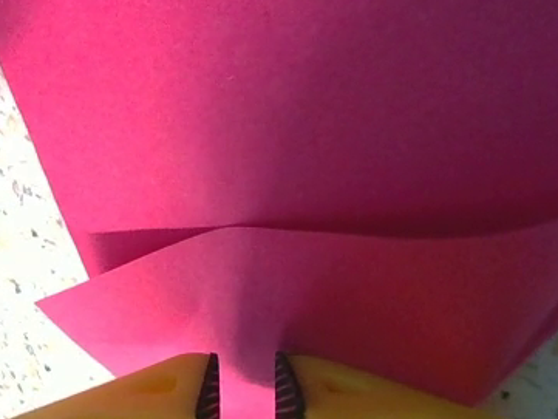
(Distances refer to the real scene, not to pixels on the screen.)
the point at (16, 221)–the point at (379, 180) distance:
0.081 meters
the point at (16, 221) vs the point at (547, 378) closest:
the point at (547, 378)
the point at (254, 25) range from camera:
0.072 meters
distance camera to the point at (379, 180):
0.072 meters
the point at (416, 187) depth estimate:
0.070 meters
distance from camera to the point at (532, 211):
0.064 meters
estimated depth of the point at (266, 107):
0.076 meters
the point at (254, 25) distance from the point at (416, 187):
0.027 meters
